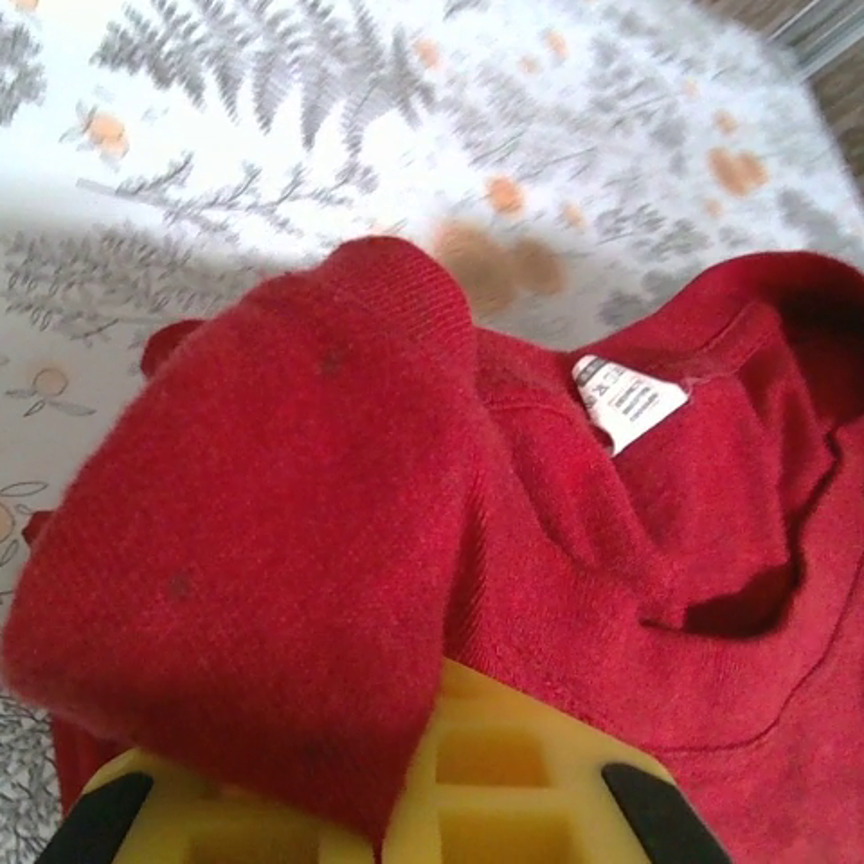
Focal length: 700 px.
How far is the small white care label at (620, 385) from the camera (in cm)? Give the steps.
Actual span ≈ 1.9 cm
Edges: (600, 359), (652, 428)
Span in pixels = √((652 − 600)² + (428 − 359)²) = 86 px
Distance from the camera = focal length × actual span ÷ span in pixels = 700 × 1.9 ÷ 86 = 15.5 cm
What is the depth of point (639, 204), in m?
0.393
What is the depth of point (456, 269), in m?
0.294
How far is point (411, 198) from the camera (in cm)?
29.5
